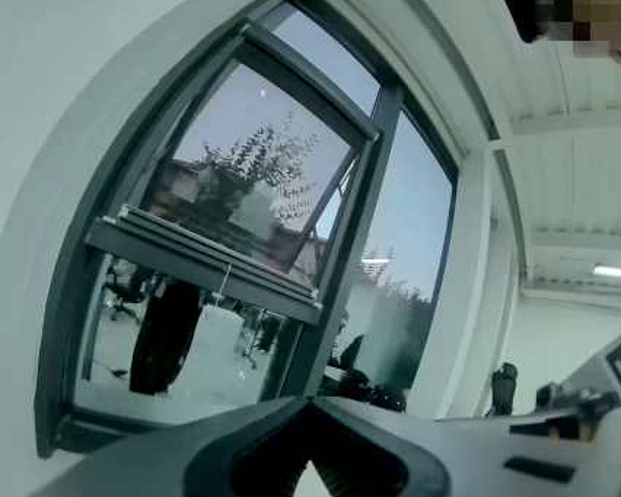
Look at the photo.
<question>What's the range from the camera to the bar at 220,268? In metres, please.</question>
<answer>0.59 metres</answer>
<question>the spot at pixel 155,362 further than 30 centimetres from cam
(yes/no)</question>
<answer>yes</answer>
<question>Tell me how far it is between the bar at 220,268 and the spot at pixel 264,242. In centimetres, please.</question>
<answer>18 centimetres</answer>
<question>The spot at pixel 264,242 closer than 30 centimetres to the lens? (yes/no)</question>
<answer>no</answer>
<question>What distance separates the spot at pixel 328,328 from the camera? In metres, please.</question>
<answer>0.74 metres</answer>
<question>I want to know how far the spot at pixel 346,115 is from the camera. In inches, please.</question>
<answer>35 inches</answer>
